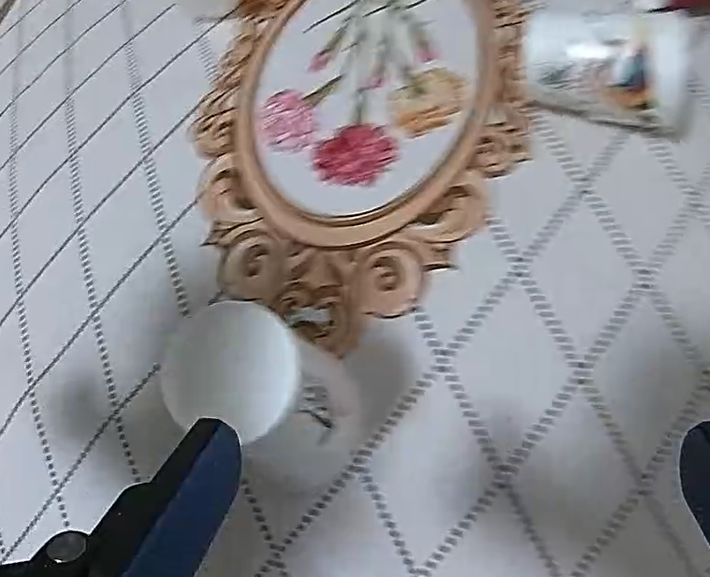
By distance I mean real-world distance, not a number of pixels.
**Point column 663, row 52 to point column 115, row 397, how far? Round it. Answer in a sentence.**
The estimated distance from point column 115, row 397 to point column 663, row 52 is 30 cm.

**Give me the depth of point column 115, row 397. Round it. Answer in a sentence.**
From the viewpoint of this photo, point column 115, row 397 is 24 cm away.

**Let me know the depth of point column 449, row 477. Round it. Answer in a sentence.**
Point column 449, row 477 has a depth from the camera of 21 cm.

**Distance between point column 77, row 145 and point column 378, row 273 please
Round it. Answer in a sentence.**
The estimated distance from point column 378, row 273 to point column 77, row 145 is 20 cm.

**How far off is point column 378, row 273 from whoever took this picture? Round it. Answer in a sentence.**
The camera is separated from point column 378, row 273 by 25 cm.

